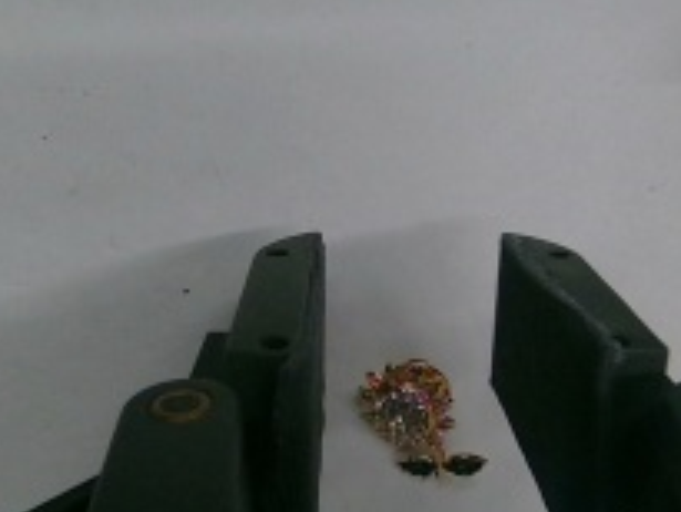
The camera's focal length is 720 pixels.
what depth is the spot at (164, 134) at
A rough figure will do. Reply in plain English.
=> Along the camera's viewing axis, the spot at (164, 134) is 11 centimetres out.
closer one? the spot at (569, 244) / the small gold brooch located at (413, 417)
Reply in plain English.
=> Between the spot at (569, 244) and the small gold brooch located at (413, 417), the one more in the foreground is the small gold brooch located at (413, 417).
Estimate the distance between the camera and the spot at (377, 340). A rough figure will do. Reply in plain English.
=> The distance between the lens and the spot at (377, 340) is 12 centimetres.
depth check: the spot at (44, 144) beyond the spot at (509, 221)?
=> nope
depth of the spot at (363, 264)
A rough figure will do. Reply in plain English.
=> The spot at (363, 264) has a depth from the camera of 12 centimetres.
depth from camera for the spot at (353, 327)
A rough figure will do. Reply in plain English.
=> The z-distance from the camera to the spot at (353, 327) is 12 centimetres.
